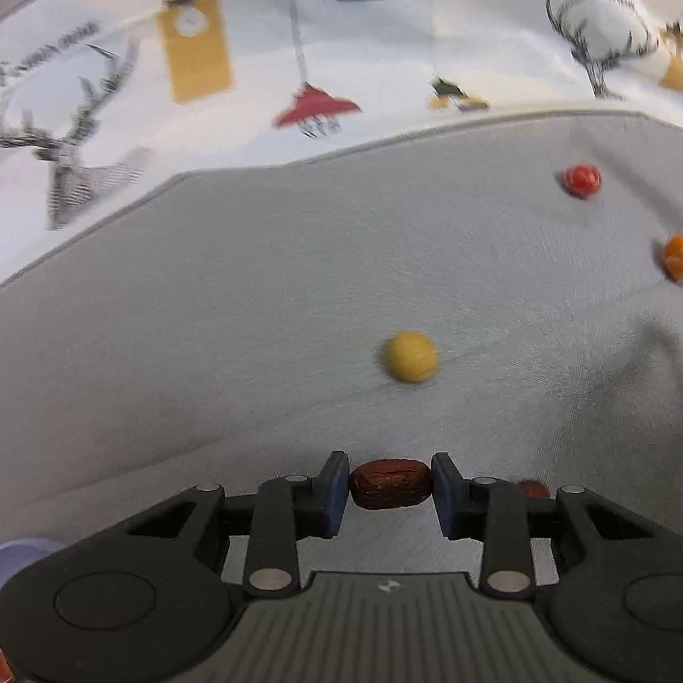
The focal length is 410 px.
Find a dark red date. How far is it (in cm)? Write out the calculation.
Position in the image: (391, 484)
Edges: (388, 458), (392, 508)
Size in the image = sqrt((392 - 388)^2 + (508 - 458)^2) = 50 px
True size ≈ 1.7 cm
Distance from the camera = focal length * true size / size in the image = 410 * 1.7 / 50 = 13.9 cm
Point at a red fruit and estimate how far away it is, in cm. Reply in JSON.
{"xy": [583, 181], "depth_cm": 28.2}
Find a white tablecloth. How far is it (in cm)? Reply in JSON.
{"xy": [350, 66], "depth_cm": 31.9}
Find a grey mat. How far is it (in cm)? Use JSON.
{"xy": [240, 326], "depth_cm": 22.7}
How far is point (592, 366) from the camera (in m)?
0.230
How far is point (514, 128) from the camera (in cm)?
32.5
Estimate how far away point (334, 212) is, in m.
0.267
